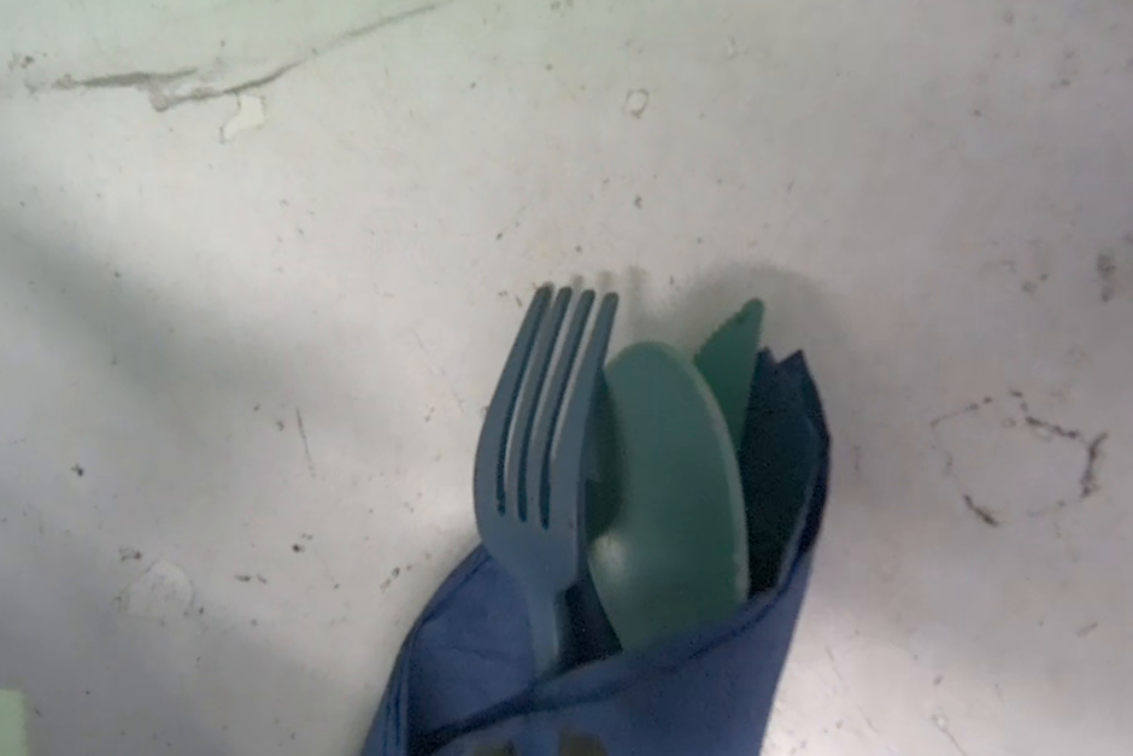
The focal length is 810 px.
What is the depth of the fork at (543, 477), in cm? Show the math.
Actual size ~ 1.9 cm
Edges: (475, 468), (586, 483)
Apparent size = sqrt((586 - 475)**2 + (483 - 468)**2) = 112 px
Depth = focal length * actual size / apparent size = 810 * 1.9 / 112 = 13.7 cm
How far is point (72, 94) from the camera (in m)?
0.167
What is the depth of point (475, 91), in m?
0.148
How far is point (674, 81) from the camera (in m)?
0.140
